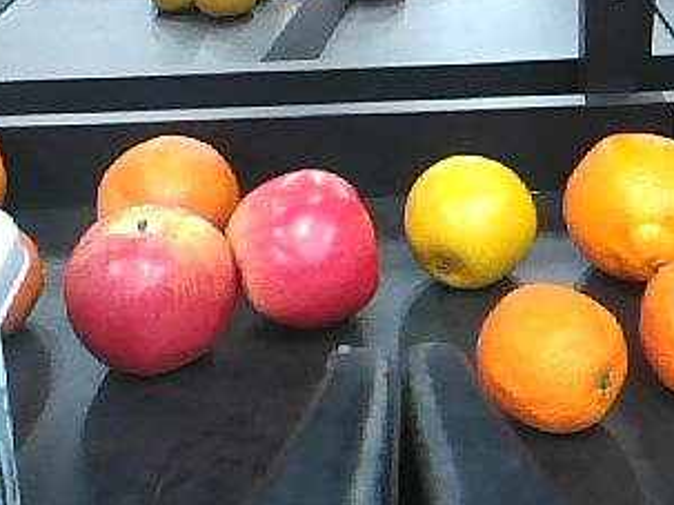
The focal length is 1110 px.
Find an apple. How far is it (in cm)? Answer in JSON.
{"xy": [150, 283], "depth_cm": 59.5}
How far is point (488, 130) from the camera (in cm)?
81.7
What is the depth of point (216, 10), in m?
1.287
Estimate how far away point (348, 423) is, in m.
0.099
